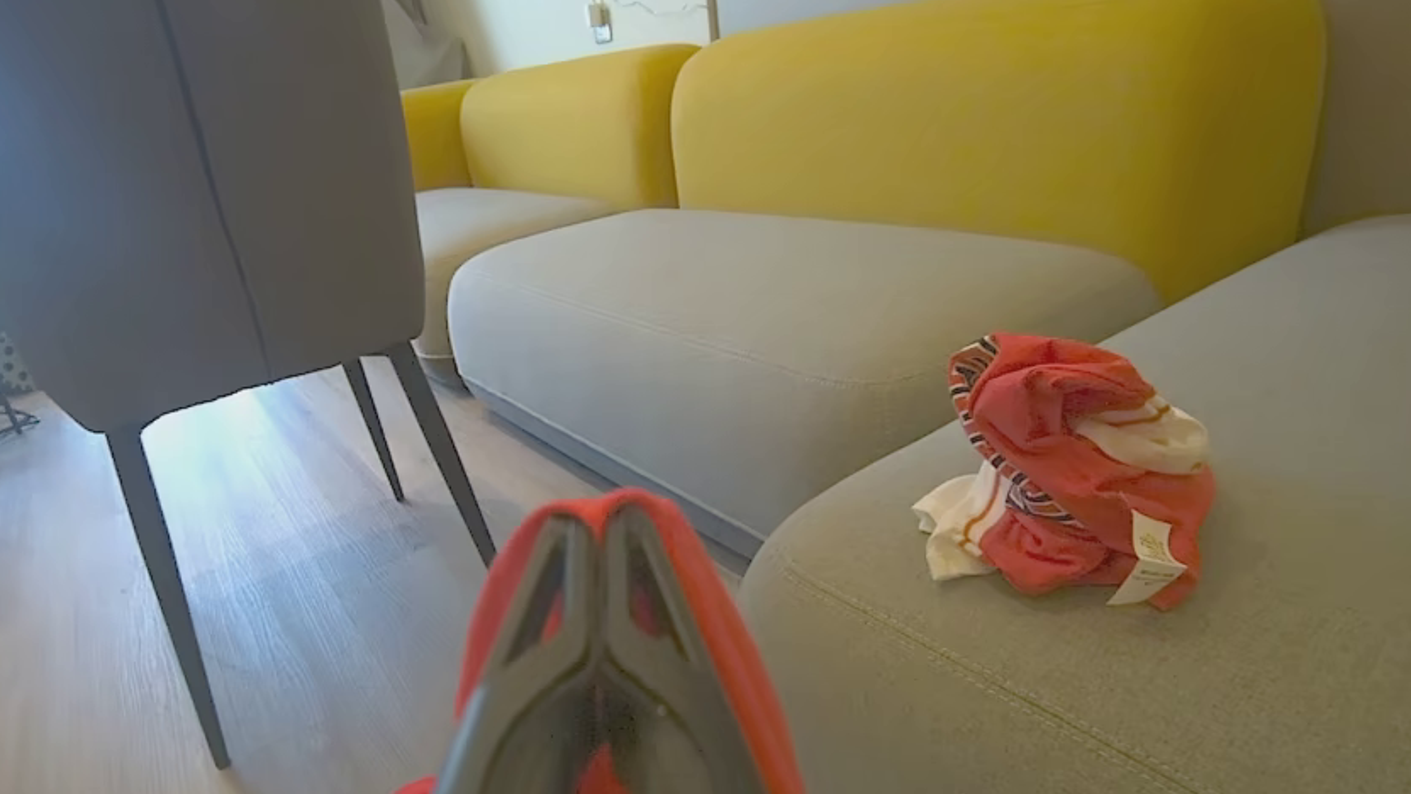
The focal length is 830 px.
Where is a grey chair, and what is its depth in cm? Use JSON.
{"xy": [172, 155], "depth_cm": 69.0}
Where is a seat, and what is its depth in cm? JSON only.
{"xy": [1238, 730], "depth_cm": 36.3}
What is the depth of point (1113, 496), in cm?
41.6
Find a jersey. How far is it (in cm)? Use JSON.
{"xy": [1070, 467], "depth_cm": 42.5}
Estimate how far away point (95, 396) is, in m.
0.787
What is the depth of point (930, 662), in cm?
46.0
